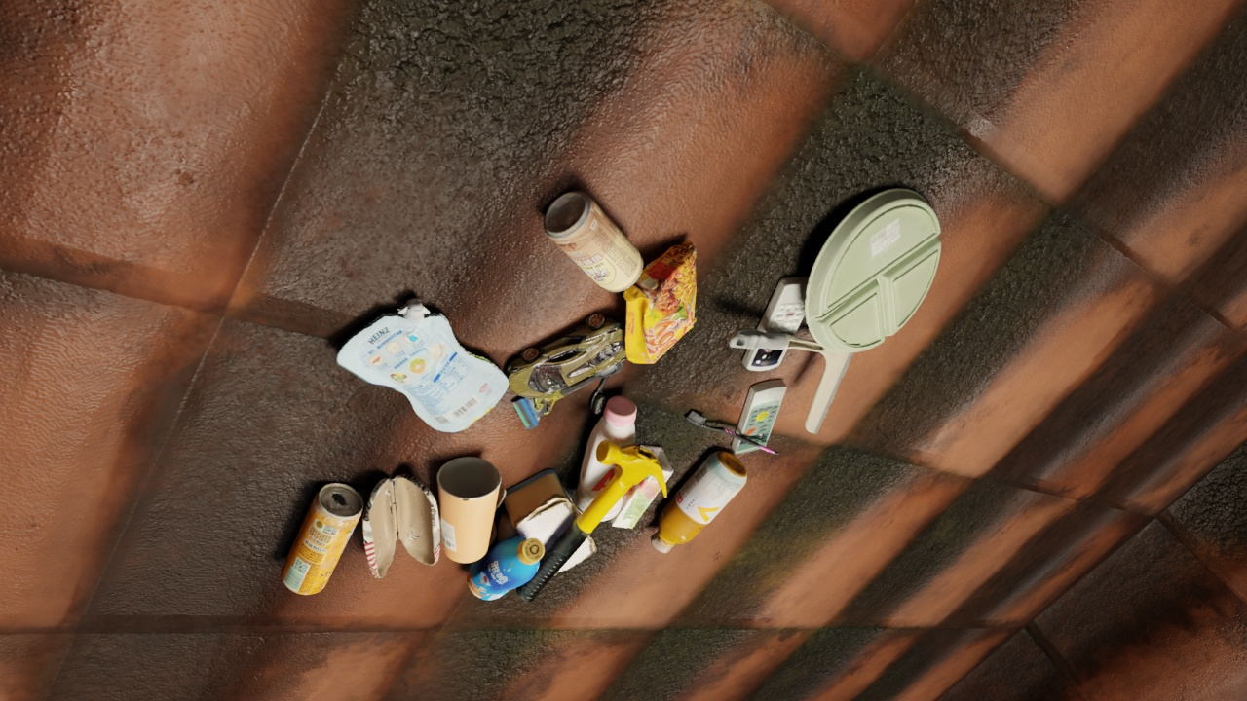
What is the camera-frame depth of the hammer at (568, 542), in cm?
119.7
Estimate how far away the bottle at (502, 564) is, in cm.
119.6
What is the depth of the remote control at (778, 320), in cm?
119.2
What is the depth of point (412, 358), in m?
0.960
